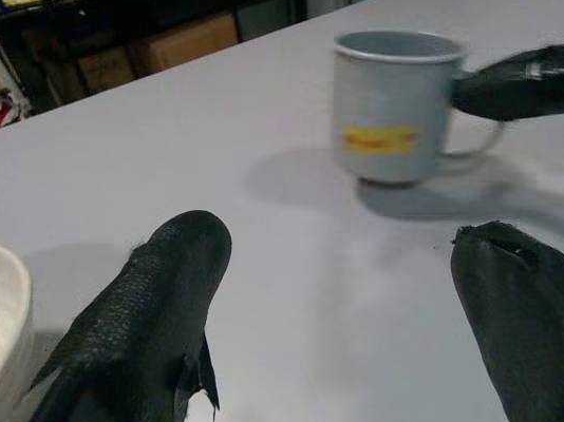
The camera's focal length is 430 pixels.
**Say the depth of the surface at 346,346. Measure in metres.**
Approximately 0.216 metres.

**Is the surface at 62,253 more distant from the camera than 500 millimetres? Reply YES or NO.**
NO

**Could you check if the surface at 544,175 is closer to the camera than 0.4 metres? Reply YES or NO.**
YES

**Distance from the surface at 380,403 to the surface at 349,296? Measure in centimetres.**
That's roughly 6.2 centimetres.

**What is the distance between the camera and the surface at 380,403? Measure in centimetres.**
Looks like 19.1 centimetres.

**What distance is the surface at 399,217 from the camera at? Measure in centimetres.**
Maybe 28.0 centimetres.

